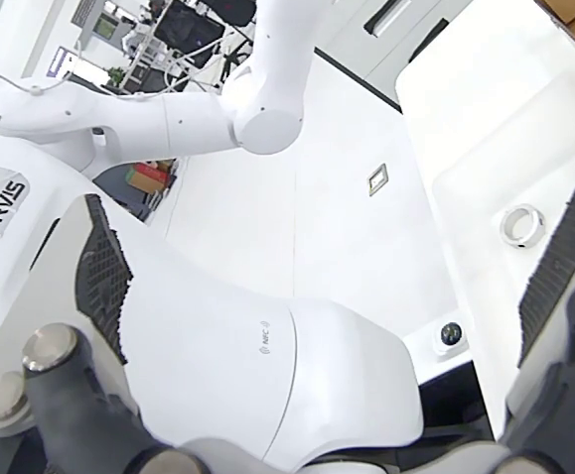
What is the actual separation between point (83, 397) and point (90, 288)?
30mm

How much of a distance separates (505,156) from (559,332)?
55.0 centimetres

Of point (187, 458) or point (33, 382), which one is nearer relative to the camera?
point (187, 458)

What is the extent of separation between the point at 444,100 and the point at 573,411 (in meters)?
0.775

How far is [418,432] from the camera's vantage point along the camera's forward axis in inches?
23.41

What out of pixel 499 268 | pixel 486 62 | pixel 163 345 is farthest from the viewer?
pixel 486 62

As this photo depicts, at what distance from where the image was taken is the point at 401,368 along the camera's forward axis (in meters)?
0.632

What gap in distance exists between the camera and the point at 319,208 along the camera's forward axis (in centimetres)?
282.2

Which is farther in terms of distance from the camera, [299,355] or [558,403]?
[299,355]

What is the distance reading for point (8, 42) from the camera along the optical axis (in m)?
5.869

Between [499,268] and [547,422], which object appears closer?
[547,422]

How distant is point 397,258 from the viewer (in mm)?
1992

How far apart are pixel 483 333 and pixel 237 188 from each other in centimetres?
358.8

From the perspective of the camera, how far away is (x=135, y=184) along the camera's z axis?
5.286 metres

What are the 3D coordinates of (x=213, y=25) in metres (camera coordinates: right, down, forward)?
(-0.631, -1.611, 3.577)

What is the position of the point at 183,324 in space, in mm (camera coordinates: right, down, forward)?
(-105, 84, 492)

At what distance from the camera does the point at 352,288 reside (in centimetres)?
222.4

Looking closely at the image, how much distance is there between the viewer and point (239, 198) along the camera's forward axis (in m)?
3.897

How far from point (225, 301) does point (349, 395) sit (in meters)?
0.167

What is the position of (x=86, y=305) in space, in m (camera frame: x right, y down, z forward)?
(-0.039, 0.013, 0.100)

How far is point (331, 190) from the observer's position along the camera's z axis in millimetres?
2762

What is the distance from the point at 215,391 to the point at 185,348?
0.049 meters

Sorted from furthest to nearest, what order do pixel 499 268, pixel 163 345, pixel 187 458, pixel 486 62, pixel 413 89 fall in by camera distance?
1. pixel 413 89
2. pixel 486 62
3. pixel 499 268
4. pixel 163 345
5. pixel 187 458
